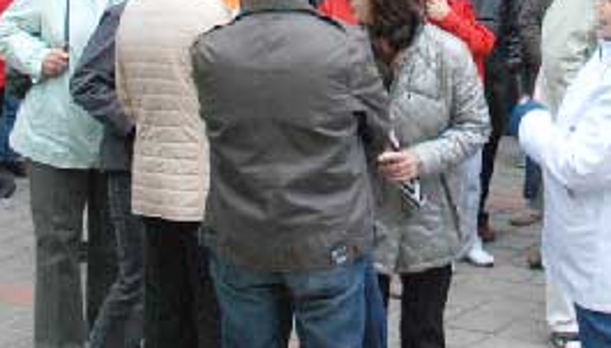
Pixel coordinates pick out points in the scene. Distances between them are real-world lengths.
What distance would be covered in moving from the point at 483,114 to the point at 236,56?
4.29ft

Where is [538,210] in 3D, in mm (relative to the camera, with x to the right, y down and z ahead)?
(1276, 201, 10019)

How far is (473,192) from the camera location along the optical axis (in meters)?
7.03

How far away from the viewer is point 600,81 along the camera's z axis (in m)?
5.34

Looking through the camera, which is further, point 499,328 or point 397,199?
point 499,328

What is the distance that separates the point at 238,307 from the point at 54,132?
192 centimetres

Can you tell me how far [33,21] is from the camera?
23.5ft

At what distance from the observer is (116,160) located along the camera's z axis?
21.3 ft

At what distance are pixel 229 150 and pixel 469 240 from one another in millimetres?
1397

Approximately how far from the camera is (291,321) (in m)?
5.40

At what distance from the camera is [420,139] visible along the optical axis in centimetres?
609

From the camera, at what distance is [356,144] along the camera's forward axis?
17.0 feet

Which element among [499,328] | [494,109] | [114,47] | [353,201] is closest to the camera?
[353,201]

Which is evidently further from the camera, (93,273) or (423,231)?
(93,273)

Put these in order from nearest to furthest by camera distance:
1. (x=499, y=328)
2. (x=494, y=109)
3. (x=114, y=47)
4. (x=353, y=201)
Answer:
(x=353, y=201) < (x=114, y=47) < (x=499, y=328) < (x=494, y=109)

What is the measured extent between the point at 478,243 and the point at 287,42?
178 inches

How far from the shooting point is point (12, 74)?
24.4 ft

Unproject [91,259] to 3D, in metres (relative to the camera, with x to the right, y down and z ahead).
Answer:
(-0.85, 0.34, 7.16)

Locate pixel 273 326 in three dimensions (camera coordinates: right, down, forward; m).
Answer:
(-0.09, 0.44, 5.28)

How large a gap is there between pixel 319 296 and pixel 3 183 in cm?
129

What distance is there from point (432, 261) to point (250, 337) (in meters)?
0.94

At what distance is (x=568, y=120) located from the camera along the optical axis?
5.43 metres

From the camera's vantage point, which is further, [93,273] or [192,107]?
[93,273]
